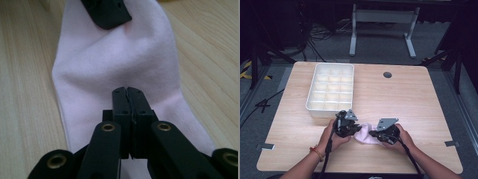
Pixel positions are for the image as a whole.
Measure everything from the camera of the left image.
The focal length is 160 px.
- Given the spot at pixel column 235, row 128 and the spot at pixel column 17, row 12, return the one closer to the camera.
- the spot at pixel column 235, row 128
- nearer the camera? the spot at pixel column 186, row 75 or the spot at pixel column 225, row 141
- the spot at pixel column 225, row 141
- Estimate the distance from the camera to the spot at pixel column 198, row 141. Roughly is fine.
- 97 mm
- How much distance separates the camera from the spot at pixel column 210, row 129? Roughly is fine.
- 115 mm
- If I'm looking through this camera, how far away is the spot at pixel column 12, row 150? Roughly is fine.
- 94 mm
